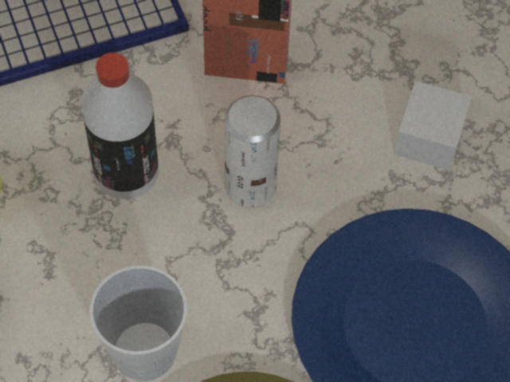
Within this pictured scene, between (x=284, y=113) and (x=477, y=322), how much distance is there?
306 millimetres

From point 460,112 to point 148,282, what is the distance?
376 millimetres

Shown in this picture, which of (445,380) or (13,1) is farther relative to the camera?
(13,1)

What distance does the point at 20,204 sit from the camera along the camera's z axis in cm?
133.3

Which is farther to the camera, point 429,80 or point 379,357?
point 429,80

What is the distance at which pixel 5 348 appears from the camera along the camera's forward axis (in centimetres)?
125.5

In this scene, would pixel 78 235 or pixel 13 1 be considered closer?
pixel 78 235

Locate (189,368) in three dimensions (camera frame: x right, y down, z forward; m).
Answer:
(-0.063, 0.169, 1.249)

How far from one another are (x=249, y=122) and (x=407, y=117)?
0.197 m

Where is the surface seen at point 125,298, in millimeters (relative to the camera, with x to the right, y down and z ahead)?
(-121, 101, 1225)

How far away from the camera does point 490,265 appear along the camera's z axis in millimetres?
1295

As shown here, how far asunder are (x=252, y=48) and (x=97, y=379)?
0.378 m

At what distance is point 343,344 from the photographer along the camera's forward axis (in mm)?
1257

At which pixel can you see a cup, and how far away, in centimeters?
(139, 320), 126.2 centimeters

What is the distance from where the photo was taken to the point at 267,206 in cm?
133.7

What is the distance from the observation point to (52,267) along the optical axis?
129.9 centimetres

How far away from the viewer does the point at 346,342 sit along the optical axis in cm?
125.9

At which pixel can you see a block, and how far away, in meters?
(432, 125), 1.337 meters

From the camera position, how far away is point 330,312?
127.1 centimetres
